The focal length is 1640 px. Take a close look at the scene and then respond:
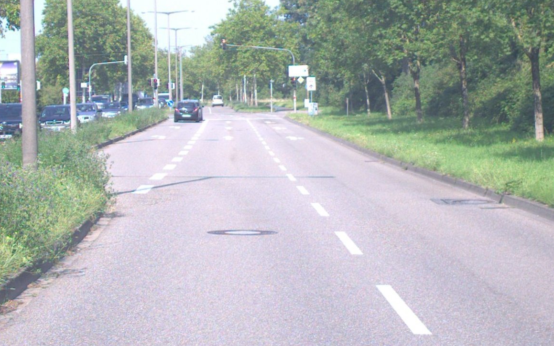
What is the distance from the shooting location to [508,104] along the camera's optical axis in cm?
6518

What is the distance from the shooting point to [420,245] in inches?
721

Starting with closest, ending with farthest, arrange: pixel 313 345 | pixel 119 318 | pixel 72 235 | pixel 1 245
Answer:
pixel 313 345 → pixel 119 318 → pixel 1 245 → pixel 72 235

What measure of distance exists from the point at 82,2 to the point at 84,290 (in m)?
45.4

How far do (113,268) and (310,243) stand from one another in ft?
11.3

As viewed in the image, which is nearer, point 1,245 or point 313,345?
point 313,345

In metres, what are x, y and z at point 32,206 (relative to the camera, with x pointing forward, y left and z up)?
(14.08, 2.10, -0.29)

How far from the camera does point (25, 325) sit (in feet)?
37.4

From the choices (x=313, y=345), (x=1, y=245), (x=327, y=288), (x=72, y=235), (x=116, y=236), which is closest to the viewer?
(x=313, y=345)

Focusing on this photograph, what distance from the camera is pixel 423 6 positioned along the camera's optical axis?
59591 mm

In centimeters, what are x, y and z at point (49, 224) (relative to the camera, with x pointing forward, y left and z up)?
(1529, 212, -48)

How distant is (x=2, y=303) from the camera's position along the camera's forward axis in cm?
1145

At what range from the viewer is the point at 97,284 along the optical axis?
45.9 feet

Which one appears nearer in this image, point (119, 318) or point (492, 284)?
point (119, 318)

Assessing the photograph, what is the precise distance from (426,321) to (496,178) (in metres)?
17.6

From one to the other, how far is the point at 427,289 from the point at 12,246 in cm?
351

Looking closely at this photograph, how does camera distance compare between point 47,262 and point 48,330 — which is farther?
point 47,262

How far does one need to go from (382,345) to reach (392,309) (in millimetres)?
1688

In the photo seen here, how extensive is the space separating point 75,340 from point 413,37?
5075 centimetres

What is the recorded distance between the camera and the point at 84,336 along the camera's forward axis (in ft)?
35.9

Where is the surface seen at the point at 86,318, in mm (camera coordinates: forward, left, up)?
(11896, 1383, -1047)

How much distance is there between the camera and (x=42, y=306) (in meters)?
12.4

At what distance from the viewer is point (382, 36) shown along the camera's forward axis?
62.8m
